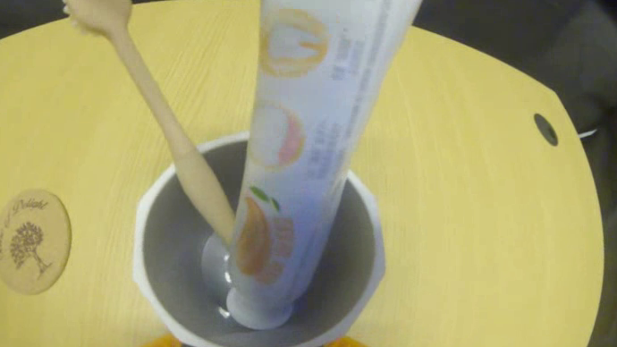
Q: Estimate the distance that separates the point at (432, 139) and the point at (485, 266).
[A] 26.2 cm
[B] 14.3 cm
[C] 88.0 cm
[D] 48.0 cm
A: B
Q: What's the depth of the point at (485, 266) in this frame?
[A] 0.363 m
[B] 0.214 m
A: B
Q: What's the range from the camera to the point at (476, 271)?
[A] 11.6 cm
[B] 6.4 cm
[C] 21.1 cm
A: C
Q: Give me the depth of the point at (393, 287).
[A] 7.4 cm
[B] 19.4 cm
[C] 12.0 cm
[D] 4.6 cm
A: B
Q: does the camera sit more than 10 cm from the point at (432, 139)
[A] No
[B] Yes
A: B
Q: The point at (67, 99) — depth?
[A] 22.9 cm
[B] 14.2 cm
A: A
